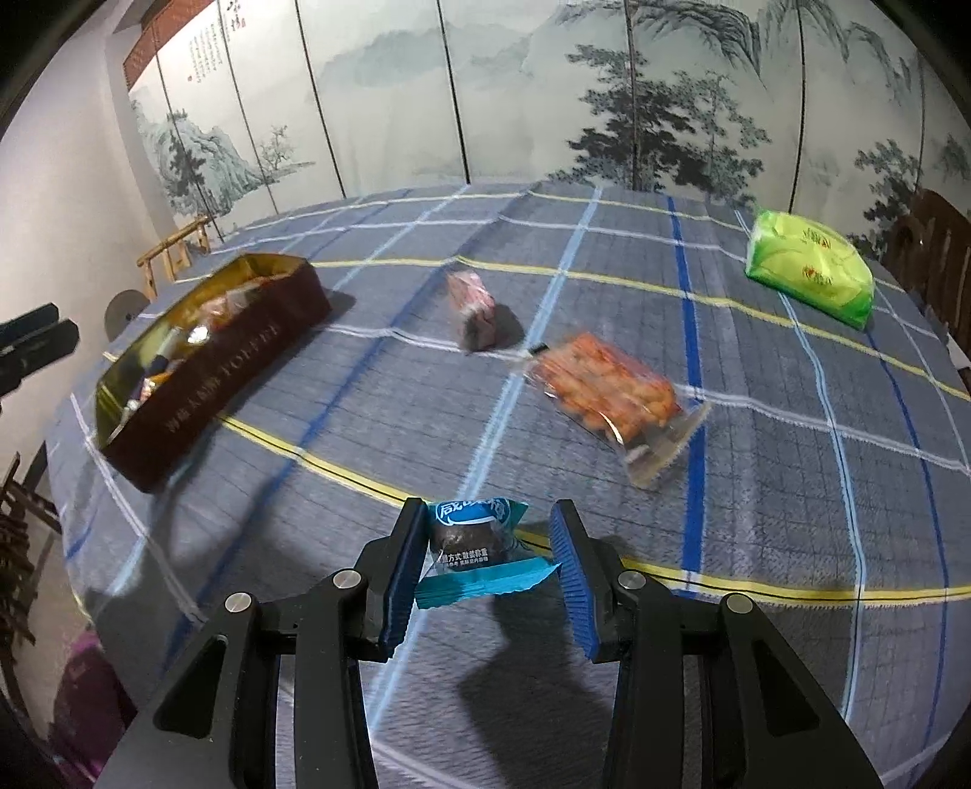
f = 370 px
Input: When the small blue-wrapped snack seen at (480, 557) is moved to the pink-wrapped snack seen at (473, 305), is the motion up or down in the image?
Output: up
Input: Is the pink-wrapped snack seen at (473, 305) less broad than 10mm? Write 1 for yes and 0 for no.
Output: 0
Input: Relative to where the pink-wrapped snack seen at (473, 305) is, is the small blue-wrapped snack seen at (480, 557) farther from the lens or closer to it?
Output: closer
